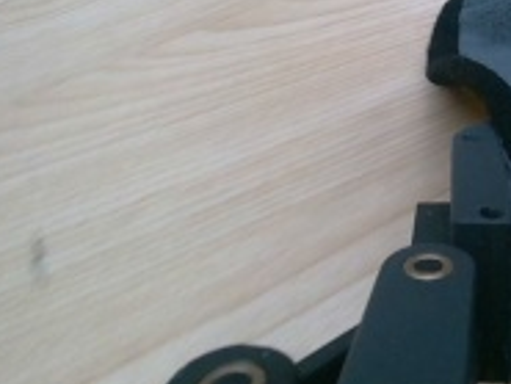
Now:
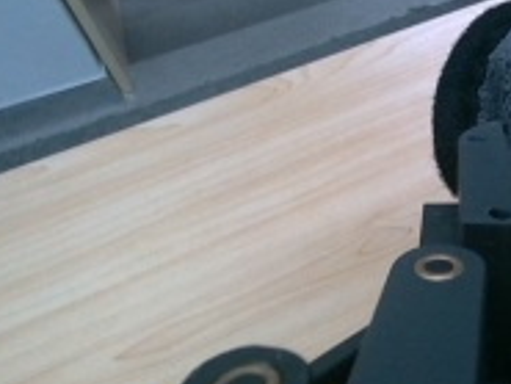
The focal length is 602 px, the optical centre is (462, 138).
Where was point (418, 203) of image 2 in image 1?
out of view
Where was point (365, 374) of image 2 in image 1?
on the gripper
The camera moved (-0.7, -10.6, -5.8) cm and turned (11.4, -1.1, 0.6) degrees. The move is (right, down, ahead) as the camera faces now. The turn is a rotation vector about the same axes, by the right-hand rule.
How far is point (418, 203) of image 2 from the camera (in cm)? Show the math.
Same point in image 1: out of view, so can't triangulate
Estimated depth ≈ 34.7 cm
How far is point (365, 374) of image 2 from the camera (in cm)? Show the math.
Same point in image 1: it moves with the camera, so can't triangulate
Estimated depth ≈ 5.4 cm
